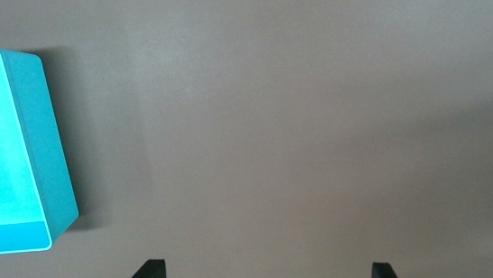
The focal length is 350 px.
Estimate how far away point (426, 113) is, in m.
0.639
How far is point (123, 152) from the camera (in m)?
0.635
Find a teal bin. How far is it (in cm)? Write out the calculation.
Position in the image: (47, 178)
Edge pixels: (39, 58), (39, 250)
Apparent size = 250 - 58 = 192 px
Physical size ~ 31.9 cm
Depth = focal length * physical size / apparent size = 350 * 31.9 / 192 = 58.2 cm
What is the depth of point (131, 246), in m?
0.679
